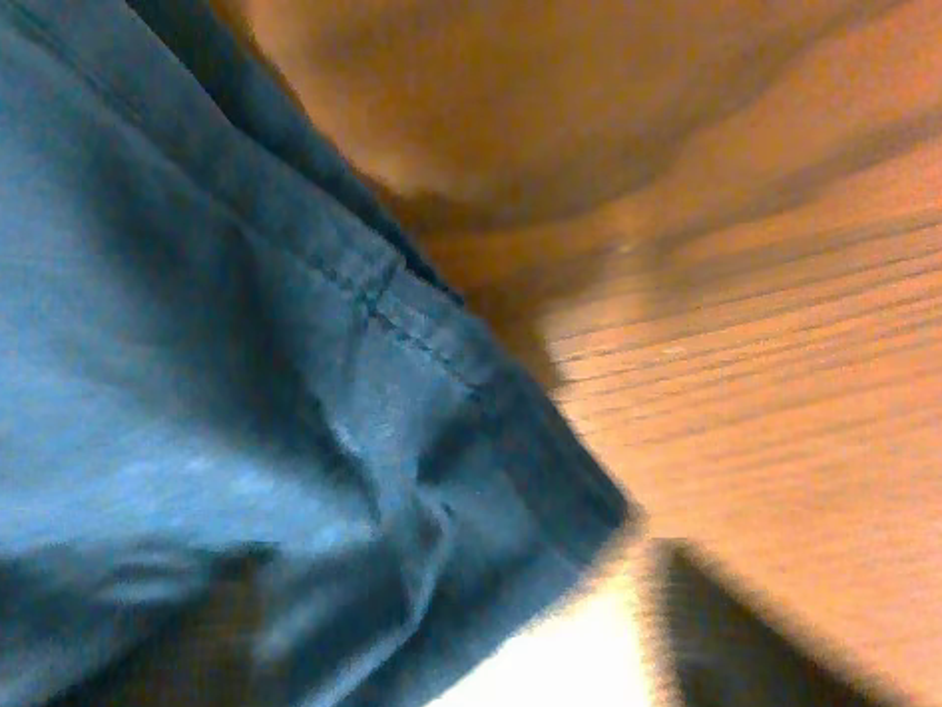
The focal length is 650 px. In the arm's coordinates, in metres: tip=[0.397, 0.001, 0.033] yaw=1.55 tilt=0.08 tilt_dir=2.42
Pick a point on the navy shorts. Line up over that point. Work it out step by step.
Navy shorts: at (170, 379)
Where the gripper would land: (449, 477)
Gap right in the picture ≈ -0.052 m
Gap up in the picture ≈ 0.020 m
Picture right, in the arm's axes = (cos(yaw), sin(yaw)) = (cos(1.55), sin(1.55)) = (0.021, 1.000)
Picture up, in the arm's axes = (-sin(yaw), cos(yaw)) = (-1.000, 0.021)
Move = gap right · picture right + gap up · picture up = -0.052 · (0.021, 1.000) + 0.020 · (-1.000, 0.021) = (-0.021, -0.052) m
Goal = tip + move = (0.397, 0.001) + (-0.021, -0.052) = (0.376, -0.051) m
Length of the move = √((-0.021)² + (-0.052)²) = 0.056 m
Lined up before moving (within 0.02 m)? 0.056 ≥ 0.02, so no
